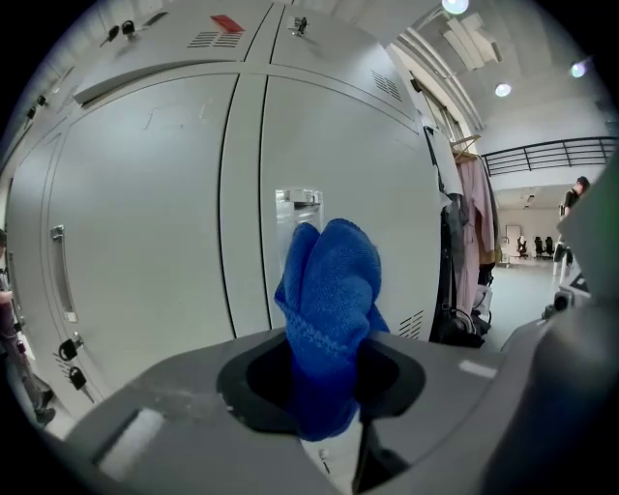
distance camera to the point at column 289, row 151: 11 cm
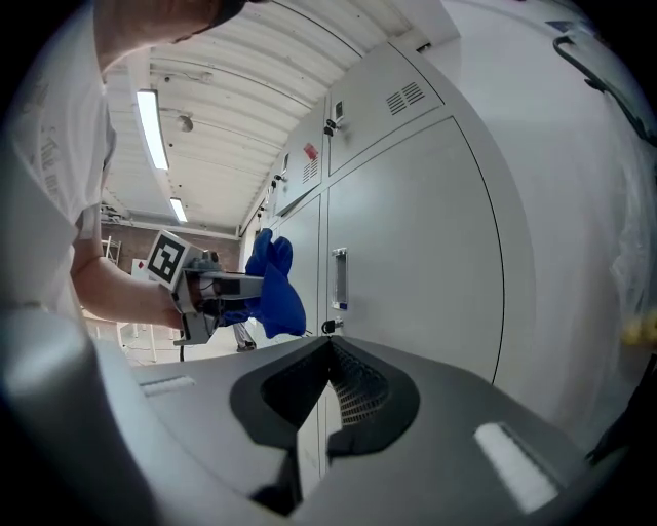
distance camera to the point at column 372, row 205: 23 cm
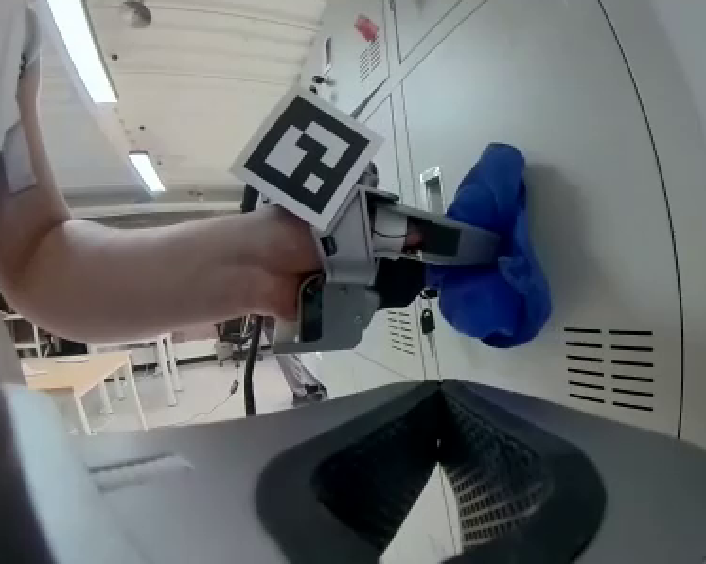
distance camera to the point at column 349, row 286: 19 cm
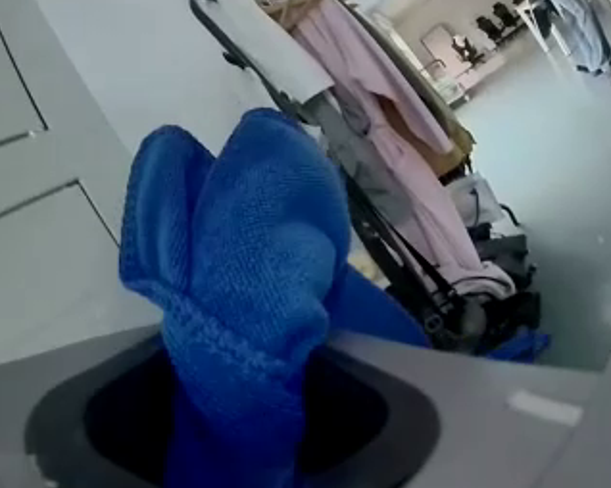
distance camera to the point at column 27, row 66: 8 cm
